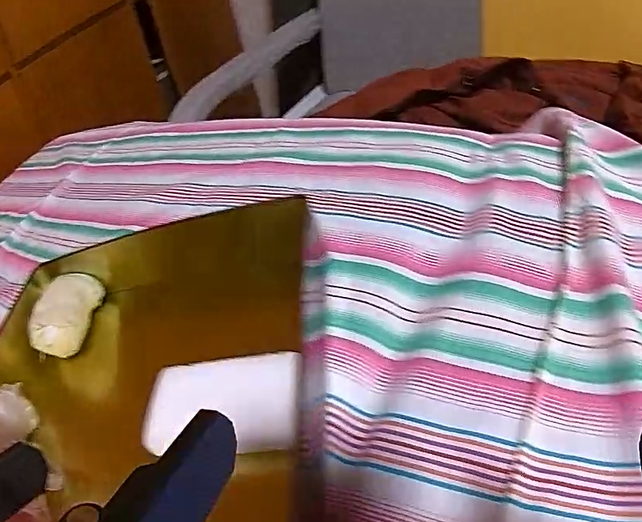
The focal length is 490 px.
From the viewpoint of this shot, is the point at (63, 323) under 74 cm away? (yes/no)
Yes.
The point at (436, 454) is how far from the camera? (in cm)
22.7 cm.
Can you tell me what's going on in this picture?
A dark gripper reaches over a shiny gold tray holding a white block-like item and pale lumpy objects, on a table covered with a striped cloth.
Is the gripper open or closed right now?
It looks open.
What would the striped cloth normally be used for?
It is normally used to cover and protect a surface such as a table.
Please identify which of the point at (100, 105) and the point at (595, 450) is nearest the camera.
The point at (595, 450).
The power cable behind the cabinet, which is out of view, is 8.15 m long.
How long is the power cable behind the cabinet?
8.15 m
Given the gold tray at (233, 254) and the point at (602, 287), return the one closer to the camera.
The point at (602, 287).
